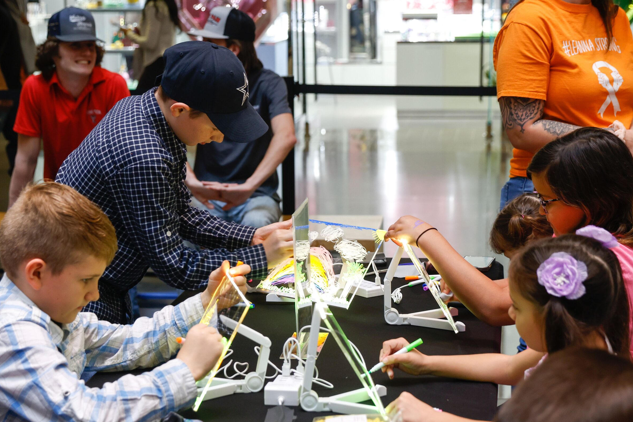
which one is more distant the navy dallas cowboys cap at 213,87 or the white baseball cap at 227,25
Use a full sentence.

Of the navy dallas cowboys cap at 213,87 and the white baseball cap at 227,25, the one with the larger depth is the white baseball cap.

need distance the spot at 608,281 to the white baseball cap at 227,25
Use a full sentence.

A straight line from the spot at 608,281 to the white baseball cap at 227,25 would be 7 ft long.

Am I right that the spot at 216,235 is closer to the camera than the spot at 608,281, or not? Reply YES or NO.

NO

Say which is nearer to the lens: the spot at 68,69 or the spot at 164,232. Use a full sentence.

Comparing the spot at 68,69 with the spot at 164,232, the nearer to the camera is the spot at 164,232.

